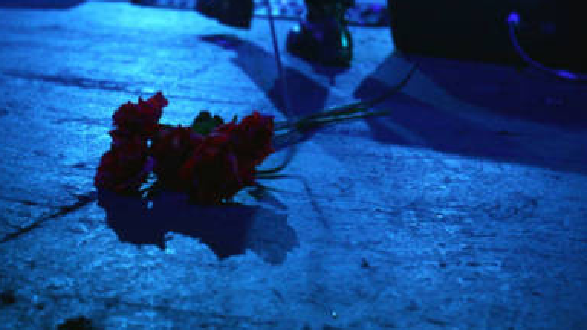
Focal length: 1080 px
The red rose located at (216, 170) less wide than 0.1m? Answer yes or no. Yes.
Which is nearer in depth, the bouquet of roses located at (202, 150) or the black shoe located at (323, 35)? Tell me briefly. The closer one is the bouquet of roses.
